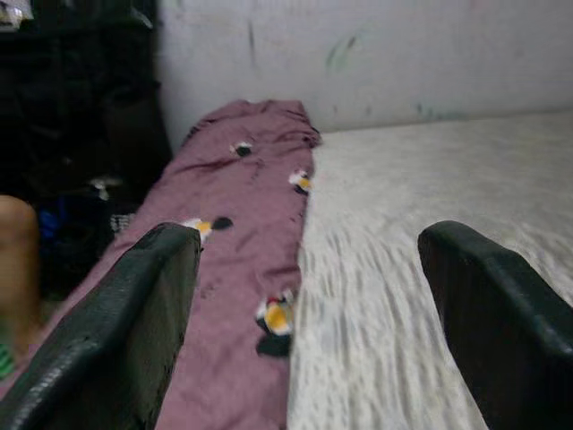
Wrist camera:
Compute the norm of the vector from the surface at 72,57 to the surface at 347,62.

About 83.3 centimetres.

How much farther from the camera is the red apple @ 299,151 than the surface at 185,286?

No red apple visible.

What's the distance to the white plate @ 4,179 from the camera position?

Not in the image.

